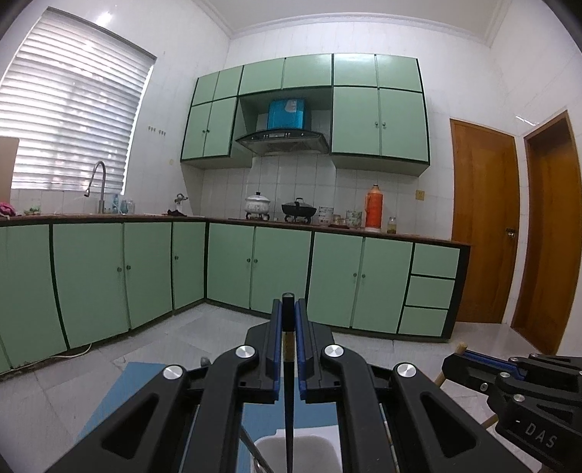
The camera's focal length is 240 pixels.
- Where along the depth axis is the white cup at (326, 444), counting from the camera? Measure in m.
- I'd estimate 0.144 meters.
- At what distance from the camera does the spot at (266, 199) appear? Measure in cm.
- Somewhere near 205.5 centimeters.
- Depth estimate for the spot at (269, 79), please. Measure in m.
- About 1.822 meters.
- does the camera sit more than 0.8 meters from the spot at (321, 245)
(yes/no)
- yes
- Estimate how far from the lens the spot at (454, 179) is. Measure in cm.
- Looks like 178.1 centimeters.
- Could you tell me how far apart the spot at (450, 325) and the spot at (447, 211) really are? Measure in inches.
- About 40.8 inches.
